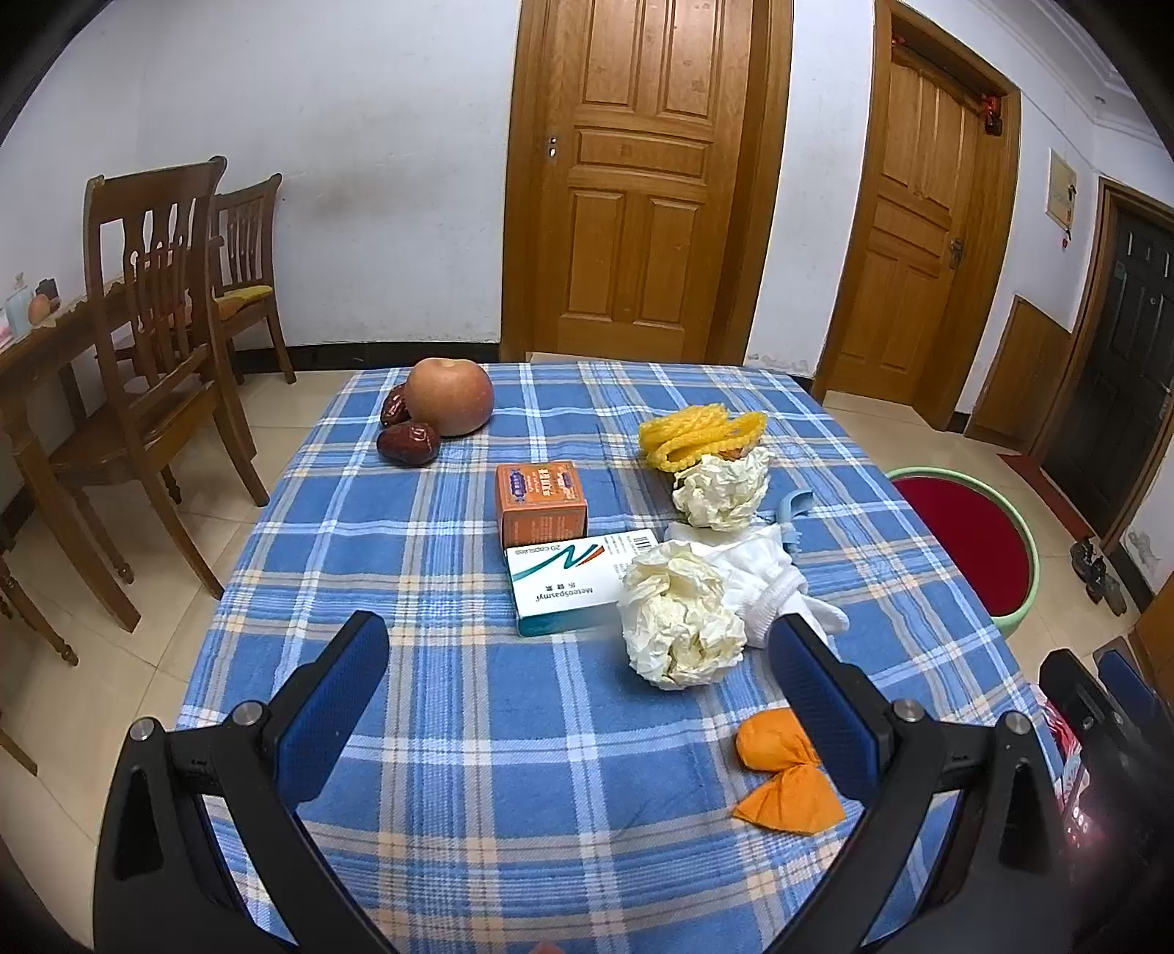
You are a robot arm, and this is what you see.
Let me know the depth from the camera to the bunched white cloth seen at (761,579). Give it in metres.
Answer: 0.227
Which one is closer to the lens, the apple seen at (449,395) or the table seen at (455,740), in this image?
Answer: table
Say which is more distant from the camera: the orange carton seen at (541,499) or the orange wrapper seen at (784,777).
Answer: orange carton
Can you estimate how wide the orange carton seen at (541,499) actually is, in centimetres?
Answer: 5.0
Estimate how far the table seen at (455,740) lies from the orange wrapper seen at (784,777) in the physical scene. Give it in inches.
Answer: 6.0
